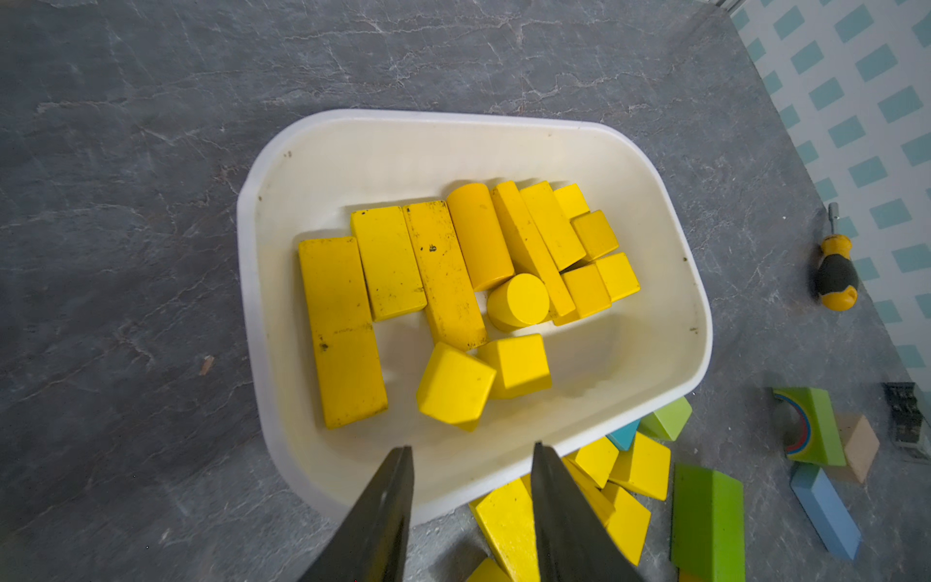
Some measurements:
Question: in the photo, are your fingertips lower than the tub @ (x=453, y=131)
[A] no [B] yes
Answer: [B]

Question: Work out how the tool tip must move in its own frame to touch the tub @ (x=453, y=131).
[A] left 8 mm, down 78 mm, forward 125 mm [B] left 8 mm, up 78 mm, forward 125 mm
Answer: [B]

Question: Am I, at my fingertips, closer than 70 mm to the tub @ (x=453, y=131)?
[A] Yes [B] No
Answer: [B]

